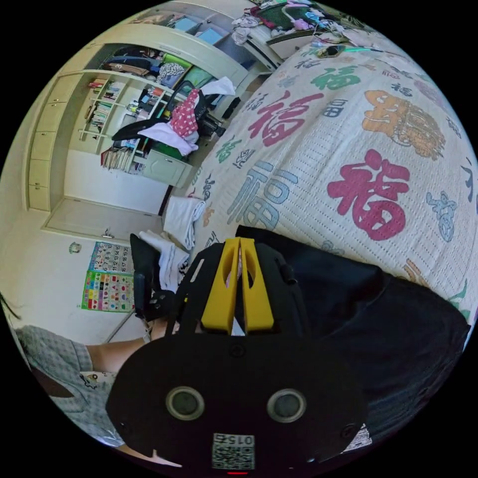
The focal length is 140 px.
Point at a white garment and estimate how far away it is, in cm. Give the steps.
Position in the image: (181, 213)
Opposite edges: (176, 240), (188, 197)
Size in pixels = √((188 − 176)² + (240 − 197)²) = 45 px
True size ≈ 15.5 cm
Distance from the camera = focal length × true size / size in pixels = 140 × 15.5 / 45 = 48.2 cm
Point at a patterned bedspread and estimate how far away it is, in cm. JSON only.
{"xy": [281, 168], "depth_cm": 23.7}
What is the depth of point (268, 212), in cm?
25.1
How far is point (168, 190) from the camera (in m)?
2.299
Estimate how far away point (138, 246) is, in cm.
43.2
